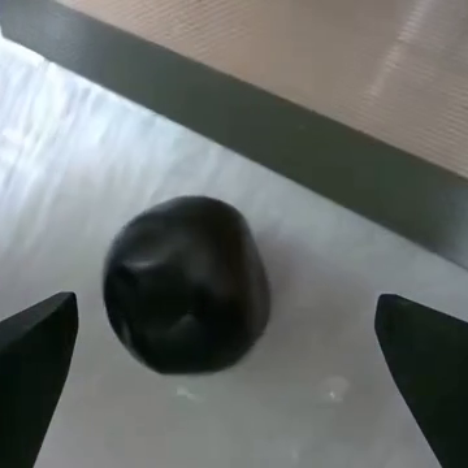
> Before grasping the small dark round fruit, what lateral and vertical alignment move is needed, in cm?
1.1 centimetres to the left, then 0.4 centimetres up
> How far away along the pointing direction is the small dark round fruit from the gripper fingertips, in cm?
0.8 centimetres
